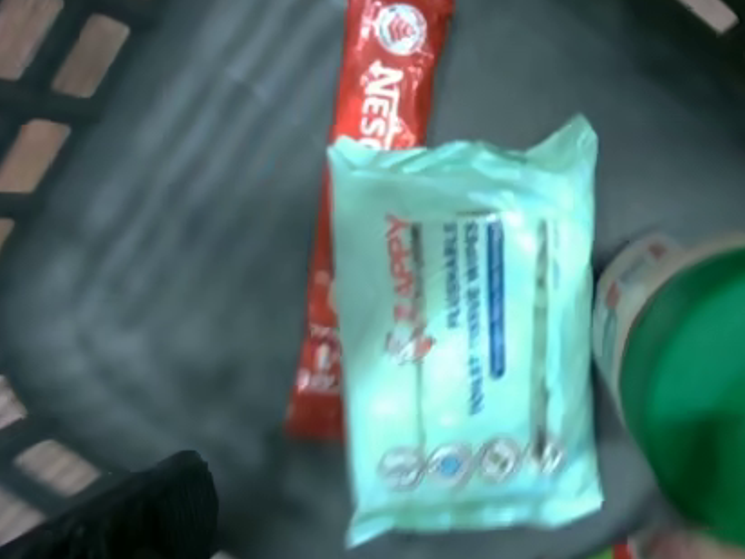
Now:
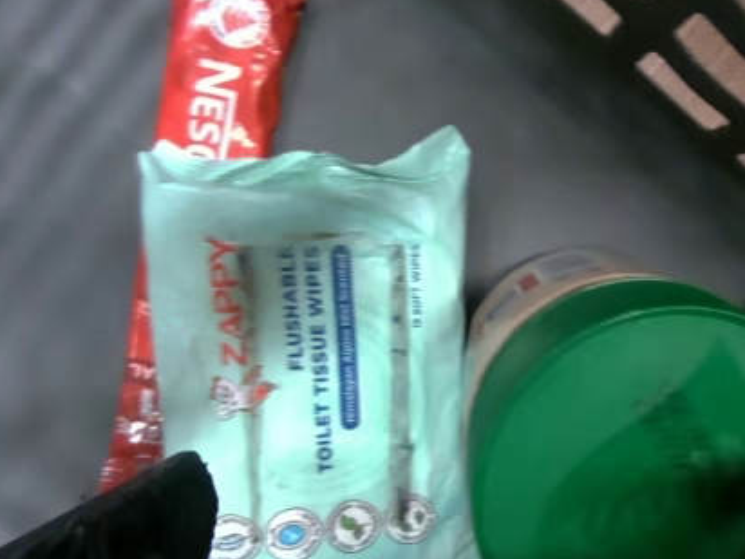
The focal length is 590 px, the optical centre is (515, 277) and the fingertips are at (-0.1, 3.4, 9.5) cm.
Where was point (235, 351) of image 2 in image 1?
[406, 312]
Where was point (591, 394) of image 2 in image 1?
[735, 336]
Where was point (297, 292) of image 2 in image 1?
[458, 260]
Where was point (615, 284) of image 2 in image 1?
out of view
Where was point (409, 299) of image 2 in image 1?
[550, 266]
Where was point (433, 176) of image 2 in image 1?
[569, 160]
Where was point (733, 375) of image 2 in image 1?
out of view
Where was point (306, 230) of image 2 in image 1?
[467, 208]
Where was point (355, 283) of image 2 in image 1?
[506, 252]
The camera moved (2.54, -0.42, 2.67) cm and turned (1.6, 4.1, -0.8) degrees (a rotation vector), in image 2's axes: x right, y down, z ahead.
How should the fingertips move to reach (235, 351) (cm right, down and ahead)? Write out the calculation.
In image 1: (406, 312)
Lens distortion: small
With the camera's turn undone = (406, 312) rotated by (-1.6, -4.1, 0.8) degrees = (361, 327)
Shift in x = 361 − 235 = 126 px
Pixels from centre = 361 − 515 = -154 px
Depth = (focal length × move right − pixels from centre × move ahead) ÷ shift = (590 × 2.54 − (-154) × 2.67) ÷ 126 = (1498.6 − (-411.18)) ÷ 126 = 1909.78 ÷ 126 = 15.2 cm
Right of the camera = (x − centre x) × depth ÷ focal length = (235 − 515) × 15.2 ÷ 590 = -7.2 cm
Down from the camera = (y − centre y) × depth ÷ focal length = (351 − 277) × 15.2 ÷ 590 = 1.9 cm
From the fingertips = (right, down, depth) − fingertips = (-7.2, 1.9, 15.2) − (-0.1, 3.4, 9.5) = (-7.1, -1.5, 5.7) cm
Between the fingers? no
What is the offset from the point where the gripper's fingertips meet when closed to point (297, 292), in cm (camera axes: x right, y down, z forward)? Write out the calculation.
In image 1: (458, 260)
Lens distortion: small
With the camera's turn undone = (458, 260) rotated by (-1.6, -4.1, 0.8) degrees = (415, 275)
Shift in x = 415 − 297 = 118 px
Pixels from centre = 415 − 515 = -100 px
Depth = (focal length × move right − pixels from centre × move ahead) ÷ shift = (590 × 2.54 − (-100) × 2.67) ÷ 118 = (1498.6 − (-267)) ÷ 118 = 1765.6 ÷ 118 = 15.0 cm
Right of the camera = (x − centre x) × depth ÷ focal length = (297 − 515) × 15.0 ÷ 590 = -5.5 cm
Down from the camera = (y − centre y) × depth ÷ focal length = (292 − 277) × 15.0 ÷ 590 = 0.4 cm
From the fingertips = (right, down, depth) − fingertips = (-5.5, 0.4, 15.0) − (-0.1, 3.4, 9.5) = (-5.4, -3.0, 5.5) cm
Between the fingers? no
